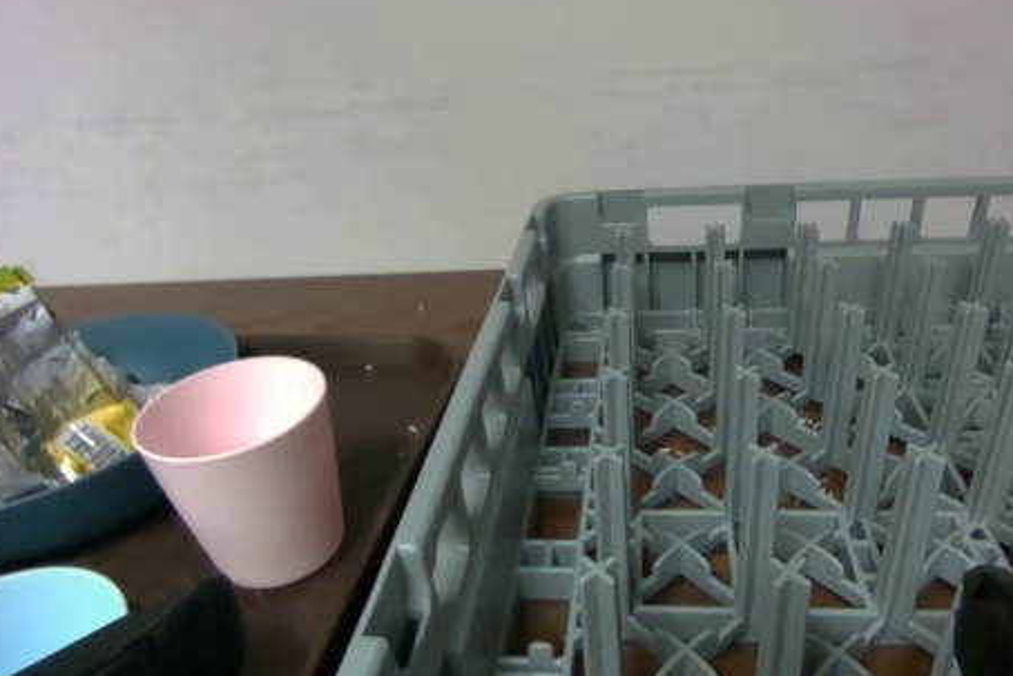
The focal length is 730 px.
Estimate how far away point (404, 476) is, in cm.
38.3
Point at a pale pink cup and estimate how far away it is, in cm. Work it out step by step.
Position in the image: (237, 427)
Opposite edges: (222, 364), (256, 587)
Size in the image = √((256 − 222)² + (587 − 364)²) = 226 px
True size ≈ 10.1 cm
Depth = focal length × true size / size in the image = 730 × 10.1 / 226 = 32.6 cm
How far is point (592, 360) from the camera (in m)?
0.474
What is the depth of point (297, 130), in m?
0.580
